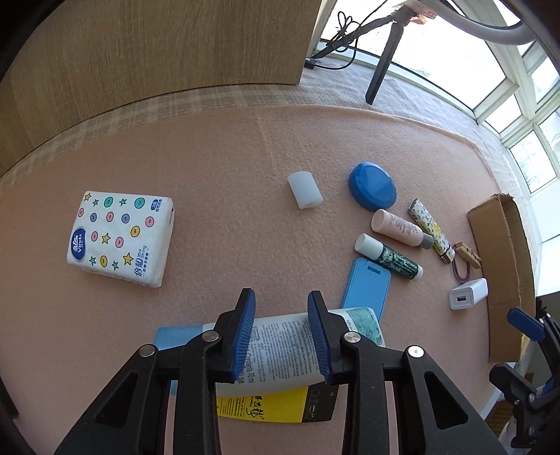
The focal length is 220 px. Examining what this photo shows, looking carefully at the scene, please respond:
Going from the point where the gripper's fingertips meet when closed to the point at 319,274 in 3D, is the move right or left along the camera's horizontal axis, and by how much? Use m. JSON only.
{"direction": "right", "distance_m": 0.028}

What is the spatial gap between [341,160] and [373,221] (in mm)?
68

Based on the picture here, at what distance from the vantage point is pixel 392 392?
0.469ft

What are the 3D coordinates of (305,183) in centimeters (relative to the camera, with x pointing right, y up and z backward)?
(1.8, 4.3, -16.3)

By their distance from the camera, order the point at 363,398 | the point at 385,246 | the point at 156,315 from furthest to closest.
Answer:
the point at 385,246 > the point at 156,315 > the point at 363,398

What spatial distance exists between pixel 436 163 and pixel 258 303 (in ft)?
1.062

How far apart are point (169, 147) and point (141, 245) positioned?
0.103 meters

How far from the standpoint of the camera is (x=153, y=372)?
0.180 ft

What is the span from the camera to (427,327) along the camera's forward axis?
163 millimetres

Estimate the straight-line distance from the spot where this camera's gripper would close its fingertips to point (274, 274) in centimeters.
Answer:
2.0

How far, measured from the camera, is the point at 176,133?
16.6 cm

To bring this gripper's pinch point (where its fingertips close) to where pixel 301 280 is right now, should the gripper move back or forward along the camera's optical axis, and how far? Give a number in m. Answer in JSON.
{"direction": "forward", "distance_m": 0.020}

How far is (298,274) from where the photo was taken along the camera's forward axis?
0.495ft

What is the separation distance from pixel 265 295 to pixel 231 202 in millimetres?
72

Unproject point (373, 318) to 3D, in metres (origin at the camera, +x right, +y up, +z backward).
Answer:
(0.060, -0.052, -0.125)

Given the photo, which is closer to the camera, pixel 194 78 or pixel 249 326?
pixel 249 326

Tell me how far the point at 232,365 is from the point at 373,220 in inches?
6.34

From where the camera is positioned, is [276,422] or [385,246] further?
[385,246]

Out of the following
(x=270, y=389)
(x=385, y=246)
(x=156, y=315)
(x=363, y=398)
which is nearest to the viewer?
(x=363, y=398)

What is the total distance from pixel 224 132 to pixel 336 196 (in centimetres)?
11.7

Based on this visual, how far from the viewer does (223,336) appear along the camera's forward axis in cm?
7.9

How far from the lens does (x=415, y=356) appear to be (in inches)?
2.38

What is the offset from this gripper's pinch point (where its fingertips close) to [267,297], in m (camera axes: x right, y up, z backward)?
(-0.009, -0.005, -0.011)

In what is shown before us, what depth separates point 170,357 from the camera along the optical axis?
6.6 centimetres

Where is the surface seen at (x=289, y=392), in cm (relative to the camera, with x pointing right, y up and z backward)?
(0.6, -10.6, -12.1)

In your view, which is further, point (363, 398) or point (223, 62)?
point (223, 62)

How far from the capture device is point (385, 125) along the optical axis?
244 millimetres
